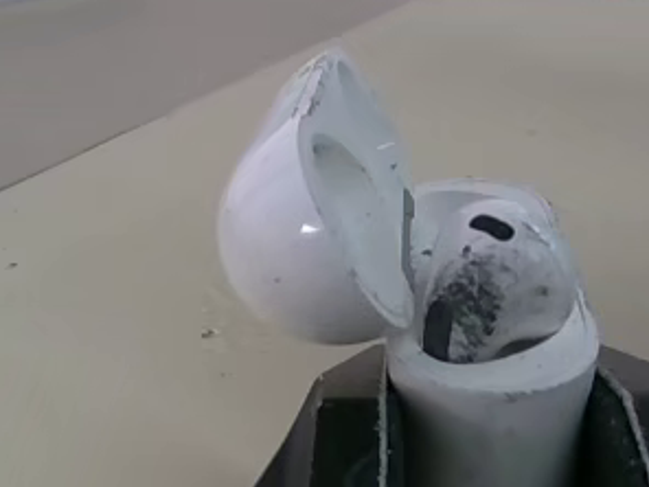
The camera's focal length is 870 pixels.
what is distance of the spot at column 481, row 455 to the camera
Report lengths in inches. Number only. 2.9
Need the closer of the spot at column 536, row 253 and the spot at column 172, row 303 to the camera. spot at column 536, row 253
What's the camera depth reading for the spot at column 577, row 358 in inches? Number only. 2.9
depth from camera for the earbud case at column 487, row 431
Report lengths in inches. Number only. 2.9
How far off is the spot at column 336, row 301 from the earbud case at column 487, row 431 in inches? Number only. 0.7
